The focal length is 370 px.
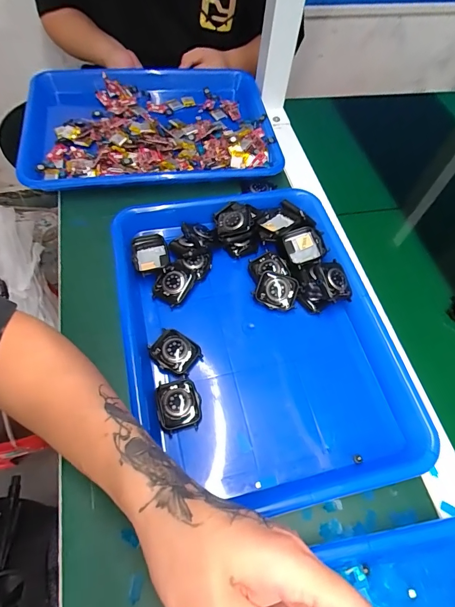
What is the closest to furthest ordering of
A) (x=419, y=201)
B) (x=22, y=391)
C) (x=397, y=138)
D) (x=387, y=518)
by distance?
(x=22, y=391)
(x=387, y=518)
(x=397, y=138)
(x=419, y=201)

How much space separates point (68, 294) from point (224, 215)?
25.2 cm

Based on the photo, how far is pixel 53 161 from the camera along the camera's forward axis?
1.539 feet

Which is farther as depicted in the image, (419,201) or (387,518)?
(419,201)

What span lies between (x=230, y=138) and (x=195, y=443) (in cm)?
39.6

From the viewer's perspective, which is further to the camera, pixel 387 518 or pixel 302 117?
pixel 302 117

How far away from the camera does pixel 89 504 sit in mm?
295

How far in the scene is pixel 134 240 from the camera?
41.0 cm

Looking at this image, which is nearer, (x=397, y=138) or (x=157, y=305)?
(x=157, y=305)

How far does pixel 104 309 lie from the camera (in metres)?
0.515

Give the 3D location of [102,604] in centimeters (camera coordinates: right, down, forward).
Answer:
(-8.9, 21.5, 26.2)

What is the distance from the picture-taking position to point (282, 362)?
0.371 meters

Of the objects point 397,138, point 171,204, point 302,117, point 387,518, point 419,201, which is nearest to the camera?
point 387,518

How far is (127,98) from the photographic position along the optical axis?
21.89 inches

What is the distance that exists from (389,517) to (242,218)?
1.016 feet

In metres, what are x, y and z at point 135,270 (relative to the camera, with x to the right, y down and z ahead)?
(-0.098, -0.035, 0.390)

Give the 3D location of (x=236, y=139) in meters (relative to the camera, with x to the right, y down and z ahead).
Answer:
(0.013, -0.225, 0.502)

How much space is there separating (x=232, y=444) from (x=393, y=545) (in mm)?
140

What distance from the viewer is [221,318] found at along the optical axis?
1.262ft

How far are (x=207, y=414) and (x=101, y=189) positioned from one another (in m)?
0.312

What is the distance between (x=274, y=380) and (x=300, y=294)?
95 mm

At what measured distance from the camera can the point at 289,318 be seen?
390 millimetres

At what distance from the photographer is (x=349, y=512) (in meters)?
0.306
